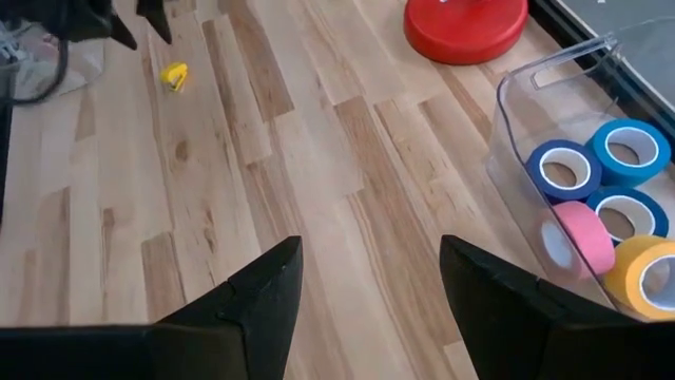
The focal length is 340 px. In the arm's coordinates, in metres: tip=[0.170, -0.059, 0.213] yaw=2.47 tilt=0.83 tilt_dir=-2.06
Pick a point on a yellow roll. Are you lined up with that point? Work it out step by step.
Yellow roll: pixel (643, 251)
Going straight down, the gripper lands at: (402, 319)
Gap right in the picture ≈ 0.181 m
Gap up in the picture ≈ 0.039 m
Picture right, in the arm's axes = (cos(yaw), sin(yaw)) = (cos(2.47), sin(2.47)) = (-0.783, 0.622)
Picture up, in the arm's axes = (-sin(yaw), cos(yaw)) = (-0.622, -0.783)
Move = gap right * picture right + gap up * picture up = 0.181 * (-0.783, 0.622) + 0.039 * (-0.622, -0.783) = (-0.166, 0.082) m
New position = tip + move = (0.170, -0.059) + (-0.166, 0.082) = (0.004, 0.023) m
Length of the move = sqrt((-0.166)^2 + 0.082^2) = 0.185 m
Lined up (within 0.02 m)? 0.185 >= 0.02, so no
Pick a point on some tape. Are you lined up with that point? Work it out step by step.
Tape: pixel (629, 132)
Going straight down, the gripper lands at: (402, 319)
Gap right in the picture ≈ 0.223 m
Gap up in the picture ≈ 0.160 m
Picture right, in the arm's axes = (cos(yaw), sin(yaw)) = (cos(2.47), sin(2.47)) = (-0.783, 0.622)
Picture up, in the arm's axes = (-sin(yaw), cos(yaw)) = (-0.622, -0.783)
Move = gap right * picture right + gap up * picture up = 0.223 * (-0.783, 0.622) + 0.160 * (-0.622, -0.783) = (-0.274, 0.013) m
New position = tip + move = (0.170, -0.059) + (-0.274, 0.013) = (-0.104, -0.046) m
Length of the move = sqrt((-0.274)^2 + 0.013^2) = 0.274 m
Lined up (within 0.02 m)? 0.274 >= 0.02, so no
